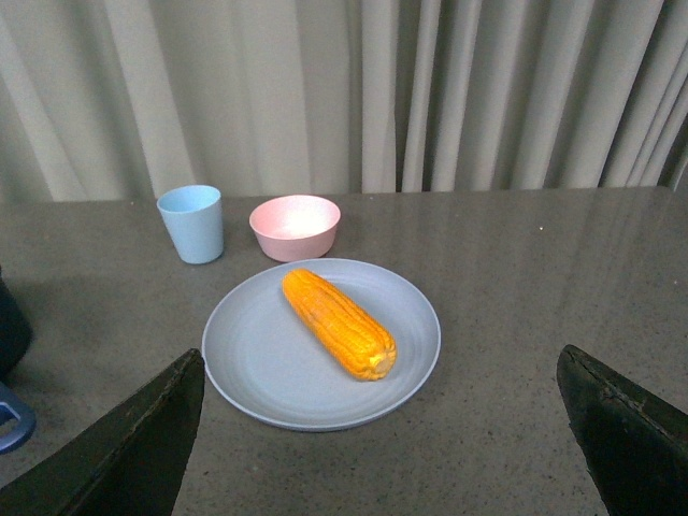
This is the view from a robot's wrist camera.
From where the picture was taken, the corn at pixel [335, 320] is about 0.39 metres away.
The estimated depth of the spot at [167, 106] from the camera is 0.63 metres.
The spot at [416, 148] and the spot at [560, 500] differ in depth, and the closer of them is the spot at [560, 500].
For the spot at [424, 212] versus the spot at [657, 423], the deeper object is the spot at [424, 212].
